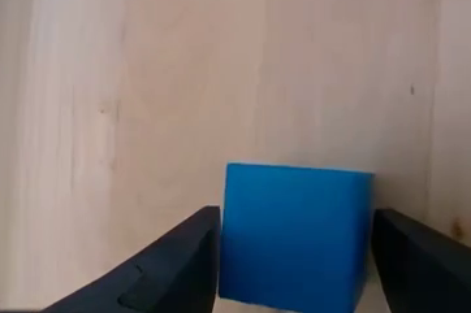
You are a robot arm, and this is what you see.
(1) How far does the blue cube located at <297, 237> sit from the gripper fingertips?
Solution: 2.0 centimeters.
